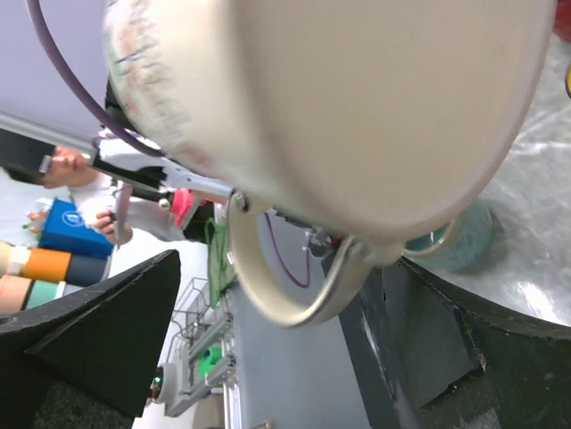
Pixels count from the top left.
gripper close to the handle at (348, 274): should it move right or left to back off? left
Are the fingers to the right of the cream mug at (366, 116)? True or false? false
Should the handle at (348, 274) go down or up in the frame in order to reach the cream mug at (366, 116)? up
